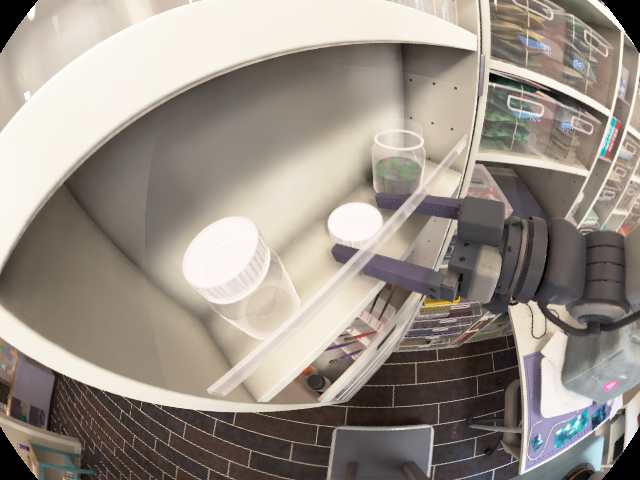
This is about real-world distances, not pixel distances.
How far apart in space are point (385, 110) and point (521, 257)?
0.253 metres

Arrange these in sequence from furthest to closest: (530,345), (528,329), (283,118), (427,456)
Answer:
(427,456)
(528,329)
(530,345)
(283,118)

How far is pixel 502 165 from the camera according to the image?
0.568 meters

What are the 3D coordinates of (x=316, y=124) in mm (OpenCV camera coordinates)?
(-4, -115, 203)

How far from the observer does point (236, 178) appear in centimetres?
17.3

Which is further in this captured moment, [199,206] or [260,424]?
[260,424]

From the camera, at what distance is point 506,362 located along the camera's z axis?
102.3 centimetres

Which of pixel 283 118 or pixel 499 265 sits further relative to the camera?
pixel 283 118

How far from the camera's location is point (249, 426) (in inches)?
43.43

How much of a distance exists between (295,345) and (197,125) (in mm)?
193

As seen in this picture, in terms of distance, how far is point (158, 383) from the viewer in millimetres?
68

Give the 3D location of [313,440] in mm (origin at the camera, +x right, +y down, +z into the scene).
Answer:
(-41, 1268, 1009)

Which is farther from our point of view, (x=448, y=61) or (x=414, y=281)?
(x=448, y=61)

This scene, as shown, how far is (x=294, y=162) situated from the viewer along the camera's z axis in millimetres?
208

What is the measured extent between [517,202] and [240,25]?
676 mm

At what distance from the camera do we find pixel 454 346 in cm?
116.4

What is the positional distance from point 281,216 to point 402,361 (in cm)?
145.5

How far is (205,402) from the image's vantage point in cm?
9.4

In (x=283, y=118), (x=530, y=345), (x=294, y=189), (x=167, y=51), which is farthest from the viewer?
(x=530, y=345)

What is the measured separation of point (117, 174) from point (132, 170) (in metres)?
0.012

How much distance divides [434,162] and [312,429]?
1547mm

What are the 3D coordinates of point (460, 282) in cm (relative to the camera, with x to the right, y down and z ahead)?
(10.5, 3.2, 14.2)

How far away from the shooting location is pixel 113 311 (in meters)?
0.073
